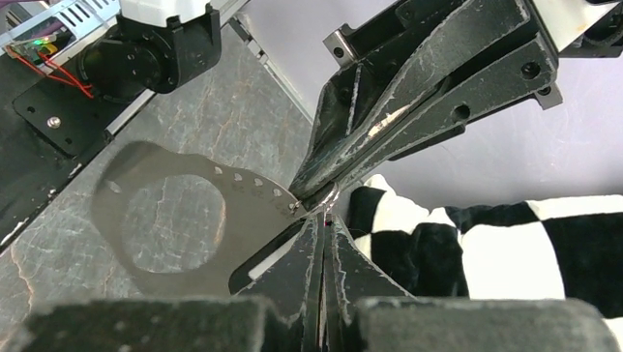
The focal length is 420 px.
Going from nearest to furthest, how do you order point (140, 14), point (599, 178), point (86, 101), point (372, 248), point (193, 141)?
point (140, 14), point (86, 101), point (193, 141), point (372, 248), point (599, 178)

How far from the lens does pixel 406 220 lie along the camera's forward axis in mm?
634

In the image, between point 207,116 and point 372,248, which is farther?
point 372,248

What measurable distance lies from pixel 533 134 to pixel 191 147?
0.551m

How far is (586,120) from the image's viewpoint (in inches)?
25.16

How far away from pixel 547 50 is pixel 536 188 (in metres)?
0.684

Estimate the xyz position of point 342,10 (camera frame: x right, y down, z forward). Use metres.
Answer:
(0.050, -0.259, 0.650)

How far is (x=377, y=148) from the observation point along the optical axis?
17.7 cm

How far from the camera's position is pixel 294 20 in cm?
69.0

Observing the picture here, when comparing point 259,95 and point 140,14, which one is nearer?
point 140,14

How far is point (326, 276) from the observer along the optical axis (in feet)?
0.297

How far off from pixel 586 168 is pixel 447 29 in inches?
26.76

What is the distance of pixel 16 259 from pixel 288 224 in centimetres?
30.7

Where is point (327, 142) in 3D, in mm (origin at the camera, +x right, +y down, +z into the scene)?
(8, -15, 194)

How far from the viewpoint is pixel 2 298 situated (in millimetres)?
347

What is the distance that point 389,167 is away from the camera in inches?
33.51

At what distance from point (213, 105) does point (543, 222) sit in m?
0.514

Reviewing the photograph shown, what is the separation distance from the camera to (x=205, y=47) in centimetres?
39.3

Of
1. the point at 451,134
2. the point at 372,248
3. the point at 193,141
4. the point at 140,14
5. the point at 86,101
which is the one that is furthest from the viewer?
the point at 372,248

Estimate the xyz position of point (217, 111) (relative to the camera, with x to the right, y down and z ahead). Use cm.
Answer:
(-12.6, -8.7, 57.0)

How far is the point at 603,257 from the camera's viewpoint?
0.562 m

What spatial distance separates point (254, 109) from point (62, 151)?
280 mm
